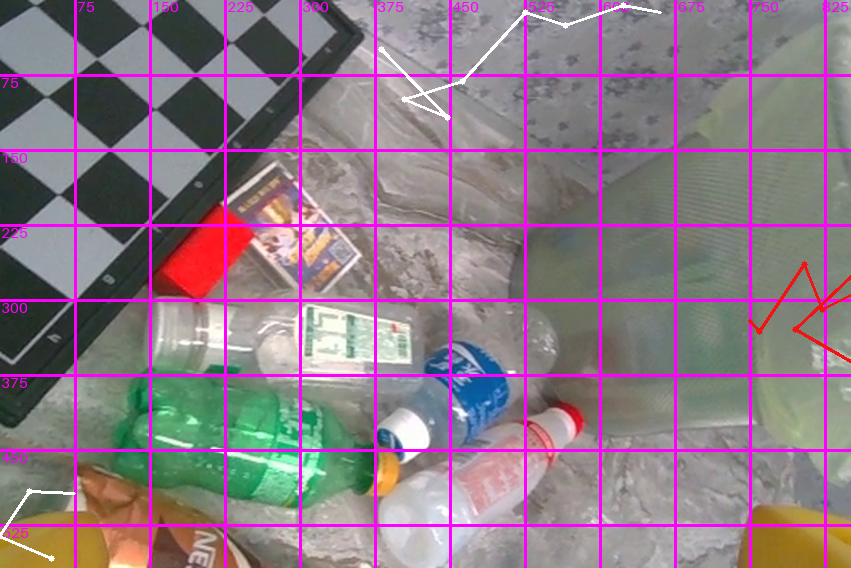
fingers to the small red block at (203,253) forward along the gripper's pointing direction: 0.279 meters
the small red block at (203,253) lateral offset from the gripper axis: 0.126 meters left
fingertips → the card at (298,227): 0.355 meters
